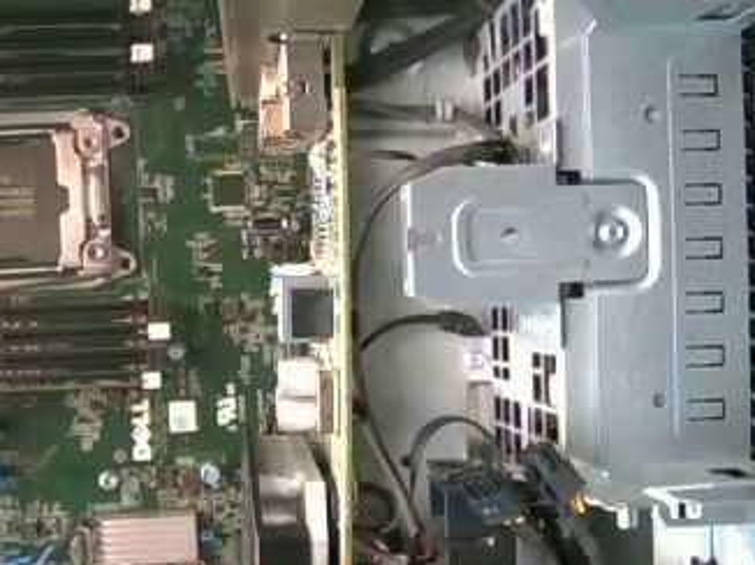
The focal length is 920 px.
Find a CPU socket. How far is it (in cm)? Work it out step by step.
Pixel: (10, 188)
Edge pixels: (7, 115), (15, 288)
Apparent span = sqrt((15 - 7)^2 + (288 - 115)^2) = 173 px
Real span ≈ 7.3 cm
Depth = focal length * real span / apparent span = 920 * 7.3 / 173 = 38.8 cm
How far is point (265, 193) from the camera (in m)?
0.392
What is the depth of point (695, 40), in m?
0.314
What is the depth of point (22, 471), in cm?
39.3
